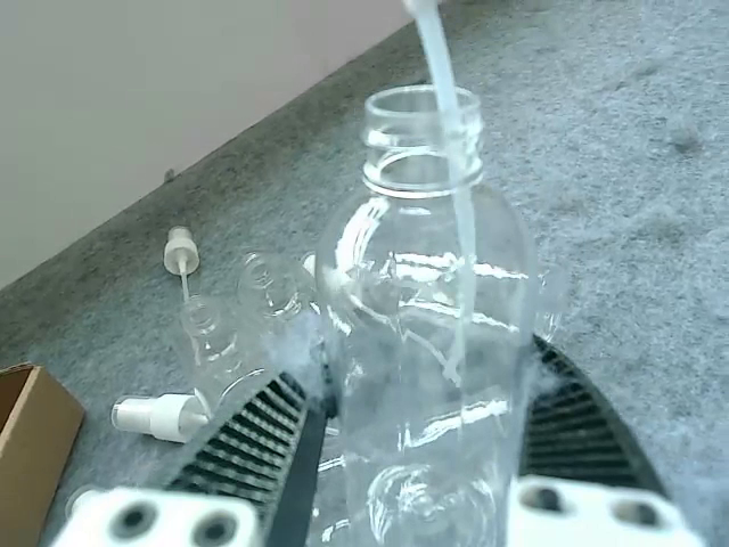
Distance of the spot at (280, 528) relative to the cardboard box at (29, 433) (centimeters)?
Approximately 21 centimeters

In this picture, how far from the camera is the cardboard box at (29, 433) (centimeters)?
Approximately 24 centimeters

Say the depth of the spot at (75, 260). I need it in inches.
Approximately 16 inches

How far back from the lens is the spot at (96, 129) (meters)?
Approximately 0.43 meters

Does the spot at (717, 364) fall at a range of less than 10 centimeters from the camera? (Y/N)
N

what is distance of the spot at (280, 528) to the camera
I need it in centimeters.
Approximately 9 centimeters

